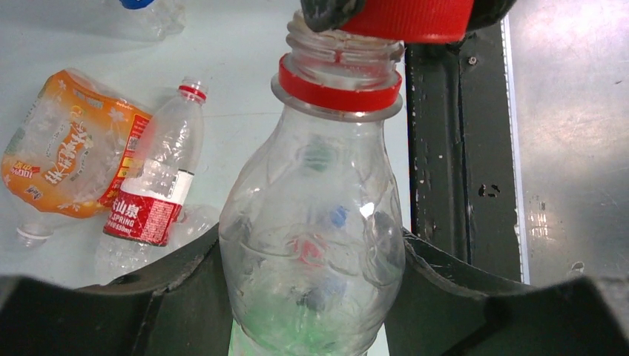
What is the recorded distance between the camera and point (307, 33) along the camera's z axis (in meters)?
0.06

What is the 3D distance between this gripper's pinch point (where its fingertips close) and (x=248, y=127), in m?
0.27

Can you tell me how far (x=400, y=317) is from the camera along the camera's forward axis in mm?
104

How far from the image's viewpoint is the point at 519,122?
39.1 cm

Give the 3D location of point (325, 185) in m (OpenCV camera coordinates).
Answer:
(0.002, 0.002, 0.085)

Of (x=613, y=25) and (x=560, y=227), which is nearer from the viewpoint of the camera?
(x=560, y=227)

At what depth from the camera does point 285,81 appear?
0.229 ft

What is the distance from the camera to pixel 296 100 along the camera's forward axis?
7.0 cm

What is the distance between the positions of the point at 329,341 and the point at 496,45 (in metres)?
0.44

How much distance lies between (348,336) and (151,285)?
0.06 m

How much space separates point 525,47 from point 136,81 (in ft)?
1.62

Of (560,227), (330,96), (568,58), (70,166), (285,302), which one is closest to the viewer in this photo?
(330,96)

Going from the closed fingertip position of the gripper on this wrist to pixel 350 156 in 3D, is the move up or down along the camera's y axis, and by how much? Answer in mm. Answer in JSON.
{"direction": "up", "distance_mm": 23}

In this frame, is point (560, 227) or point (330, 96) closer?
point (330, 96)

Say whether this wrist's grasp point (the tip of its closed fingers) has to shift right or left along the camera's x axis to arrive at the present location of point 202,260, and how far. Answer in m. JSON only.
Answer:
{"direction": "left", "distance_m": 0.030}

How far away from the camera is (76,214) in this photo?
1.120 ft

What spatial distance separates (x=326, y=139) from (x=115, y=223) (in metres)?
0.32

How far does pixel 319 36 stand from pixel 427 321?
0.233 ft

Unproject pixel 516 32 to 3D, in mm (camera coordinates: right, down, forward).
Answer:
(258, -189, 407)

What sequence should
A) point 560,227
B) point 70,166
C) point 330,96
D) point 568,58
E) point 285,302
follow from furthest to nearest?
1. point 568,58
2. point 560,227
3. point 70,166
4. point 285,302
5. point 330,96

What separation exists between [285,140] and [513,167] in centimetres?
38.8

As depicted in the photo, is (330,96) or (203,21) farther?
(203,21)

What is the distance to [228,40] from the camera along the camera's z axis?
0.40 metres

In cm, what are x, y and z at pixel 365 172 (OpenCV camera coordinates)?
(1.3, -0.2, 8.7)

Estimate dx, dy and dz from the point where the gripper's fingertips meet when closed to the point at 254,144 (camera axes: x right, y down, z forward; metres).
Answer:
(-0.073, -0.059, 0.237)

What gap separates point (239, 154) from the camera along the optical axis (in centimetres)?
38.5

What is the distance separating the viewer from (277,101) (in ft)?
1.29
